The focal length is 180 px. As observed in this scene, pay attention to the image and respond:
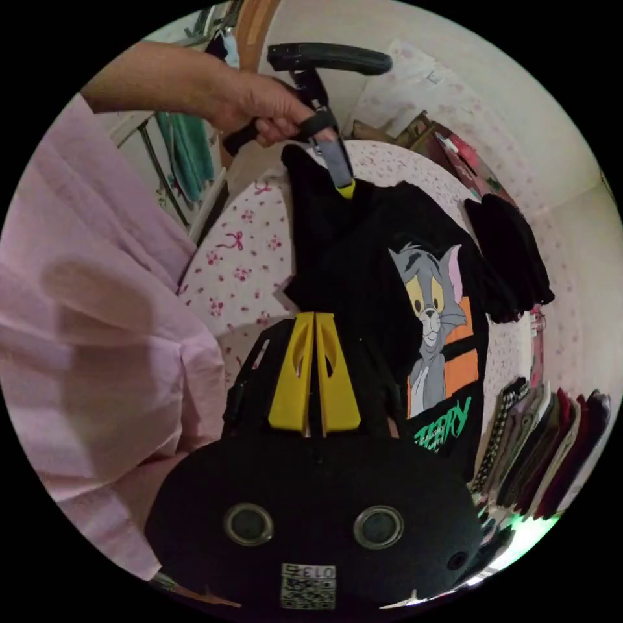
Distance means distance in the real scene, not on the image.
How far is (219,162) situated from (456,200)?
3.440 feet

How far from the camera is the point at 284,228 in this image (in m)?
0.221

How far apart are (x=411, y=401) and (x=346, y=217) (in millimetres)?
289

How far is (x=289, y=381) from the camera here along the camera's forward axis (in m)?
0.073

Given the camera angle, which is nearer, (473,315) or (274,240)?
(274,240)

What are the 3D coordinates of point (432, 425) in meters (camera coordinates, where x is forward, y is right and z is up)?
(0.234, 0.207, -0.189)

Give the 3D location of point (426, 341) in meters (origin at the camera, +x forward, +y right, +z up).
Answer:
(0.253, 0.182, -0.042)

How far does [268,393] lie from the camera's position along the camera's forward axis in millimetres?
69

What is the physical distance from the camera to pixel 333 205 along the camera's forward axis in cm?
23.6

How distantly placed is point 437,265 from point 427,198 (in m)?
0.172

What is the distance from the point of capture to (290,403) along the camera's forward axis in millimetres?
65

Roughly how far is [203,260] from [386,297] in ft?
0.795

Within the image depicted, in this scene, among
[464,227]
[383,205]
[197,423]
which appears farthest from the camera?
[464,227]

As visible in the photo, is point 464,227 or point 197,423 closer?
point 197,423

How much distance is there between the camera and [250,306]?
19.7 cm

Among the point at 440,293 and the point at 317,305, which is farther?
the point at 440,293

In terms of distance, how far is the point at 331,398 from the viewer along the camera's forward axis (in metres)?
0.067

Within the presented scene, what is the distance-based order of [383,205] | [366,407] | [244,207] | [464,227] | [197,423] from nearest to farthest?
[366,407], [197,423], [244,207], [383,205], [464,227]

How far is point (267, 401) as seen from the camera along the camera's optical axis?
6.6cm

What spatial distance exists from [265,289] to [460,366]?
1.215 feet

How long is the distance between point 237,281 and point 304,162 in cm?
20.9

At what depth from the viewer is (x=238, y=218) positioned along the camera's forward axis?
8.14 inches

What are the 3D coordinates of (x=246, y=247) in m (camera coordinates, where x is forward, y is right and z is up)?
(0.205, -0.079, 0.083)
